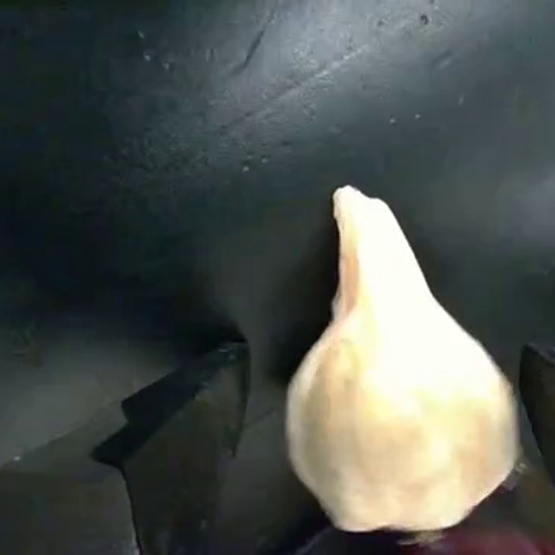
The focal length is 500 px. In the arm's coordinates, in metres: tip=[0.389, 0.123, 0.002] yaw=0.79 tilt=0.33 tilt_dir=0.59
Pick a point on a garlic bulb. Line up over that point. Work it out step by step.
Garlic bulb: pixel (401, 400)
Going straight down, the gripper lands at: (390, 368)
Offset right in the picture ≈ -0.005 m (measured parallel to the ground, though from here the point appears right of the landing spot)
Offset up in the picture ≈ 0.005 m (measured parallel to the ground, though from here the point appears below the landing spot)
Picture right, in the arm's axes = (cos(yaw), sin(yaw)) = (cos(0.79), sin(0.79)) = (0.704, 0.710)
Picture up, in the arm's axes = (-sin(yaw), cos(yaw)) = (-0.710, 0.704)
Move = offset right × picture right + offset up × picture up = -0.005 × (0.704, 0.710) + 0.005 × (-0.710, 0.704) = (-0.007, 0.000) m
Goal = tip + move = (0.389, 0.123) + (-0.007, 0.000) = (0.382, 0.123) m
Distance to move = √((-0.007)² + 0.000²) = 0.007 m
Lined up before moving (within 0.02 m)? 0.007 < 0.02, so yes
